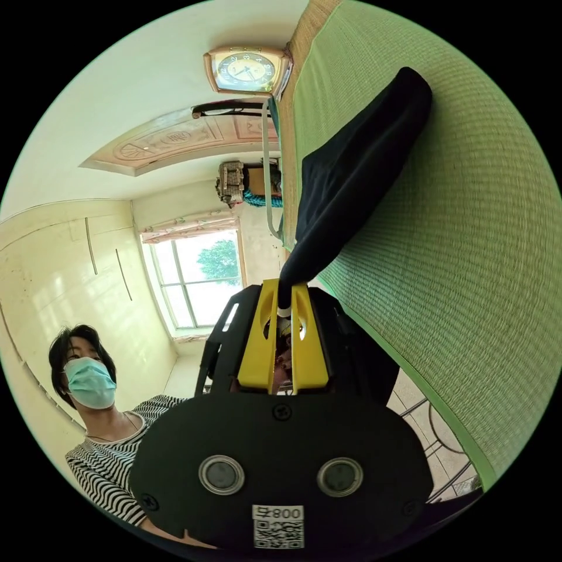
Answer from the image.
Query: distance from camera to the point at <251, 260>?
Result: 3.11 metres.
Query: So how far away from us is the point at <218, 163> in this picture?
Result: 1.72 metres.
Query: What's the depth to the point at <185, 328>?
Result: 3.69 metres.
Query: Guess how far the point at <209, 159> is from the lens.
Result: 1.53 metres.
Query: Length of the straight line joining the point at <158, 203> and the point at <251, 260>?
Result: 2.13 metres.
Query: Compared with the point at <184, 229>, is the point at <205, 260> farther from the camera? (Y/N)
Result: Y.
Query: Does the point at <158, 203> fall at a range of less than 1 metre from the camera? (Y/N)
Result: N.
